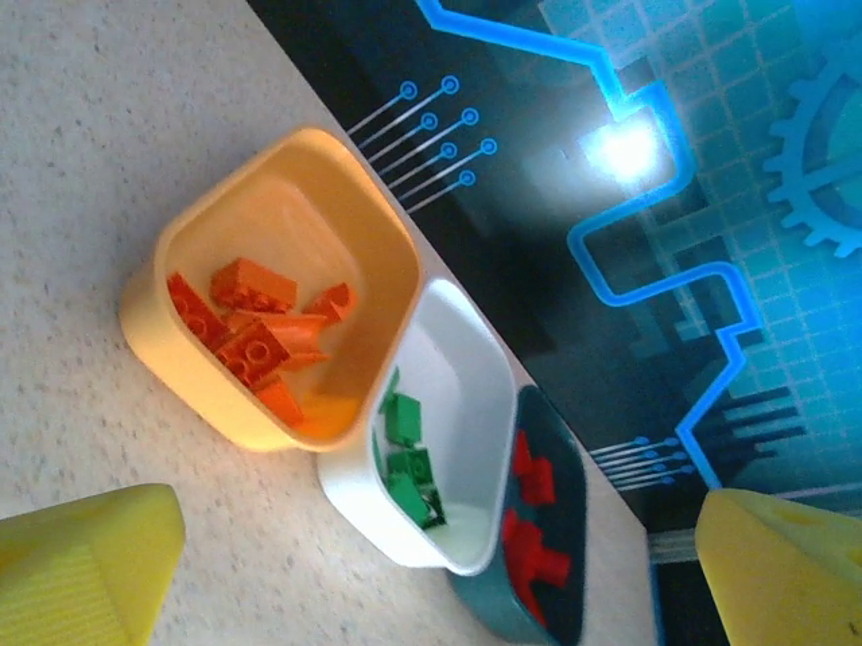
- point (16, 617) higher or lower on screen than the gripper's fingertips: lower
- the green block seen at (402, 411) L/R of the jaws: left
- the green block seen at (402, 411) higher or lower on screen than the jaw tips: higher
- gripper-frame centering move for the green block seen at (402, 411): left 0.03 m, down 0.20 m
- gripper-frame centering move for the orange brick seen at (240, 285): left 0.13 m, down 0.06 m
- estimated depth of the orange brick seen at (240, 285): 0.34 m
